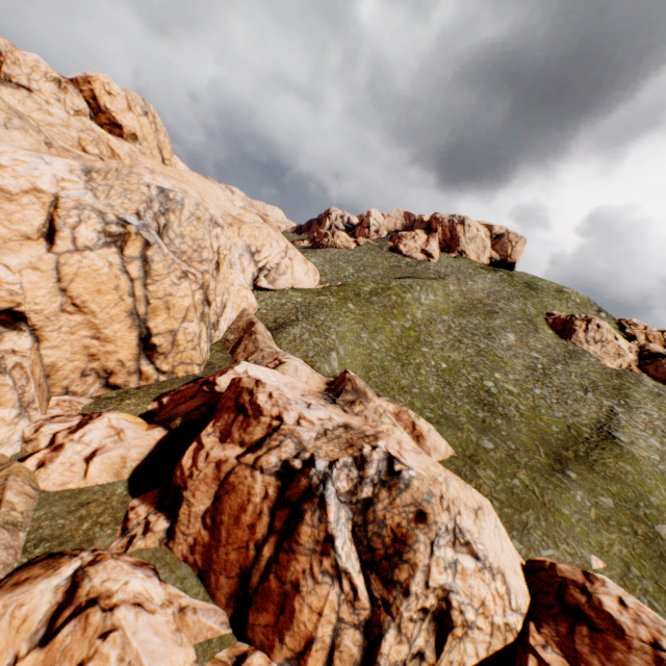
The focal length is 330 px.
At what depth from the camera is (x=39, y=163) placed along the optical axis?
18906mm

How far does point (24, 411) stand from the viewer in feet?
59.3

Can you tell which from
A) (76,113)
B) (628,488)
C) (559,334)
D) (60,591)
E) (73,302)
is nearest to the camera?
(60,591)

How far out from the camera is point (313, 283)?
54.0 metres

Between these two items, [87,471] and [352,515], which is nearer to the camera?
[352,515]

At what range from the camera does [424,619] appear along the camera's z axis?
39.9 ft

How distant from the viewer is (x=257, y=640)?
1207cm

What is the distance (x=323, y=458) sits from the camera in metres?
15.3

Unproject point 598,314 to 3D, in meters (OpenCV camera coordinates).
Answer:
(60.53, -4.15, 75.81)

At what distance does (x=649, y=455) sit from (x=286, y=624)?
123 ft

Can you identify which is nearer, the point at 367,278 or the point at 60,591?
the point at 60,591

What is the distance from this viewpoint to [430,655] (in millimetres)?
12156

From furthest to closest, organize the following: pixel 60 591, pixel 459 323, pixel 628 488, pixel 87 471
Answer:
pixel 459 323, pixel 628 488, pixel 87 471, pixel 60 591

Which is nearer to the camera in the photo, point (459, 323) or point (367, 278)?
point (459, 323)

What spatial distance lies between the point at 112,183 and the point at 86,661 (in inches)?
958

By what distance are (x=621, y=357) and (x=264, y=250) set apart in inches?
2338

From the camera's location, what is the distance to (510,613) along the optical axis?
524 inches

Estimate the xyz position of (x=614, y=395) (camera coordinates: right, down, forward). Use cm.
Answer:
(3659, 818, 4328)

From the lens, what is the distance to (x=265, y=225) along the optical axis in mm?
47344

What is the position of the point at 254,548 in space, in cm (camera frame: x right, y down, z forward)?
(-319, 876, 1352)

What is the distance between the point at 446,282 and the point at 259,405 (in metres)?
59.7

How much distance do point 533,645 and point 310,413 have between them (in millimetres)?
12680

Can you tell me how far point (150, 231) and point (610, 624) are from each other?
3069cm
